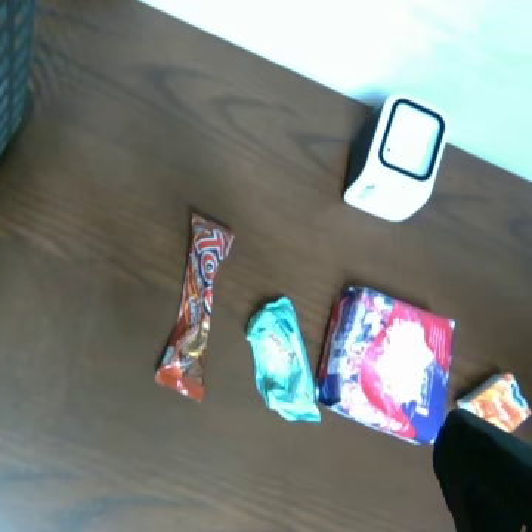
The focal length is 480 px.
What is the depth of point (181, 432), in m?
0.444
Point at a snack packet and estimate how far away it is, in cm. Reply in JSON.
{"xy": [179, 374], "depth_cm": 44.3}
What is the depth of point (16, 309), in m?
0.436
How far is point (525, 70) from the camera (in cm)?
52.5
